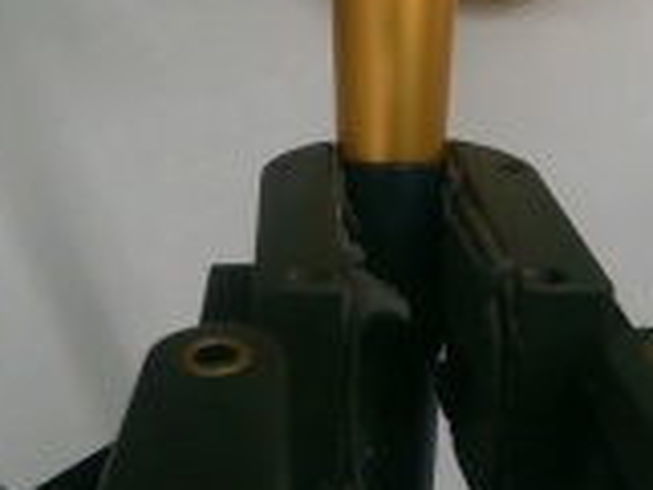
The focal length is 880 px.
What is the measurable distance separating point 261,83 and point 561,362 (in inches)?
8.11

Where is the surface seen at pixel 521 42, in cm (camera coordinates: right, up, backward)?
(6.4, 6.7, -28.9)

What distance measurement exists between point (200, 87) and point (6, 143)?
0.194ft

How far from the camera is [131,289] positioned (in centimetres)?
22.6

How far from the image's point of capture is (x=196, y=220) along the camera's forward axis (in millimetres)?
239

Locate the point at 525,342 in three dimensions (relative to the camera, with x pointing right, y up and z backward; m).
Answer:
(0.017, -0.008, -0.075)

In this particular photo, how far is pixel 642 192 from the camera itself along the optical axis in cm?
26.0

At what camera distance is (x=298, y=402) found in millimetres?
75

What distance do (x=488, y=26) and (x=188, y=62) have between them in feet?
0.332

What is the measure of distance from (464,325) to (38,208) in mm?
178

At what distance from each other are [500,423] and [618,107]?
22.2 cm

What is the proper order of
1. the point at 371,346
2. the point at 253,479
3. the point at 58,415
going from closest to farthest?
the point at 253,479
the point at 371,346
the point at 58,415

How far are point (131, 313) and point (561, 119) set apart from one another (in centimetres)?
14.3

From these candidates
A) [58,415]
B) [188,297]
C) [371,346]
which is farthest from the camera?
[188,297]

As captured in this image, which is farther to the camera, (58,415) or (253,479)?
(58,415)

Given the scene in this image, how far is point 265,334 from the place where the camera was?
2.82 inches

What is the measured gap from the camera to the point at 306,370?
0.075 m

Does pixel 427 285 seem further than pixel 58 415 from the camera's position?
No

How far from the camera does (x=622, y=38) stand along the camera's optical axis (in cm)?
29.6

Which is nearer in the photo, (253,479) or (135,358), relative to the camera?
(253,479)

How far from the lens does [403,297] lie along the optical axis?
0.090 m

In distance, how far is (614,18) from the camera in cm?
30.0

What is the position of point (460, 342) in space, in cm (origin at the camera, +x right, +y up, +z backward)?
(1.3, -0.9, -8.5)
